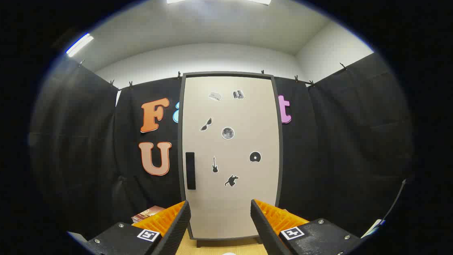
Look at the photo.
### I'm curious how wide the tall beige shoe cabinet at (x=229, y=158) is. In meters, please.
roughly 0.343 m

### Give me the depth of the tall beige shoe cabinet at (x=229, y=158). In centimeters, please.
It's about 43.2 cm away.

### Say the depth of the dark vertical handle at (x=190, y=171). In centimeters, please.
Around 41.6 cm.

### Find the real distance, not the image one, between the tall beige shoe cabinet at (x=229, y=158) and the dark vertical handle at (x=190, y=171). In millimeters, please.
Straight line: 135 mm.

